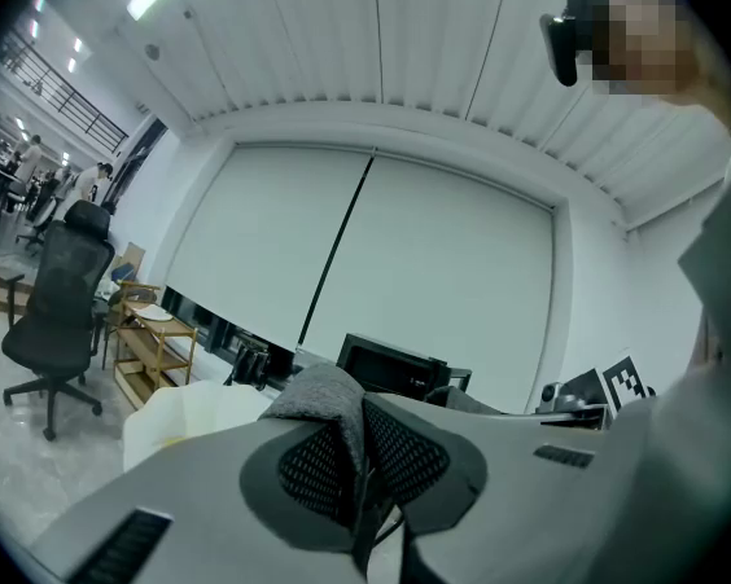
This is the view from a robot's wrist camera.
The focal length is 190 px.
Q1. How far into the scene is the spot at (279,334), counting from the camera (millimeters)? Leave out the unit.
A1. 1311

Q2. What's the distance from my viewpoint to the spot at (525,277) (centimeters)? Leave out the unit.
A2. 125.4

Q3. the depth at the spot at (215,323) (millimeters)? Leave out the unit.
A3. 1415

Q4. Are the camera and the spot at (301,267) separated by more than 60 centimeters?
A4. yep

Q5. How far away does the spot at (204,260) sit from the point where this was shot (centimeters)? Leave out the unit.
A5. 150.3

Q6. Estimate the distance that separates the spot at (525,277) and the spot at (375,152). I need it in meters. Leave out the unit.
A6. 1.618

